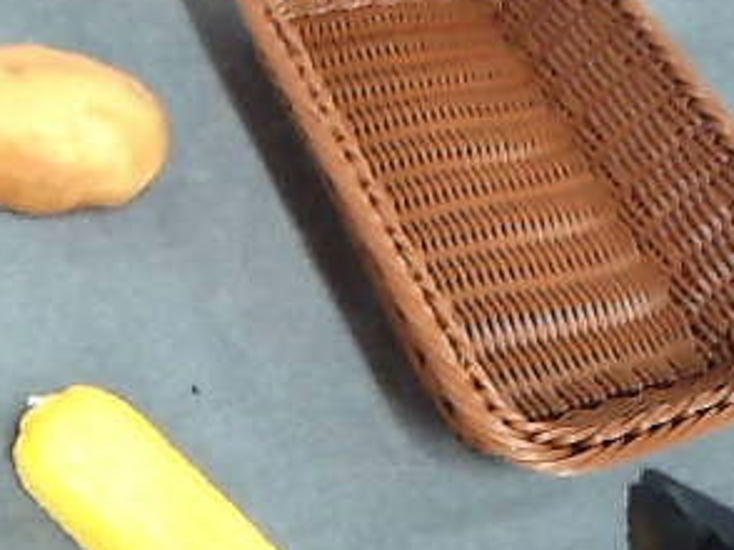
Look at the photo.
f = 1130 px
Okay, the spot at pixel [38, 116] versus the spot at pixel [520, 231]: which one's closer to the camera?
It's the spot at pixel [38, 116].

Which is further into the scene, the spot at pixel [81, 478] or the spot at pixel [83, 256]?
The spot at pixel [83, 256], by depth.

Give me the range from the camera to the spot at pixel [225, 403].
41.7 centimetres.

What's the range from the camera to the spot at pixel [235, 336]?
Roughly 43.7 centimetres from the viewpoint.

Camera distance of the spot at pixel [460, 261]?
The camera is 48.7 centimetres from the spot at pixel [460, 261].

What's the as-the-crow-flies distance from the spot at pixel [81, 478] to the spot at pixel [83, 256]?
Close to 11.8 centimetres.

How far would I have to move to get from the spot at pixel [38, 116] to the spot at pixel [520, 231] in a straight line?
I get 21.7 centimetres.

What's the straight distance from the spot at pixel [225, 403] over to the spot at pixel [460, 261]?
Just about 12.7 centimetres.

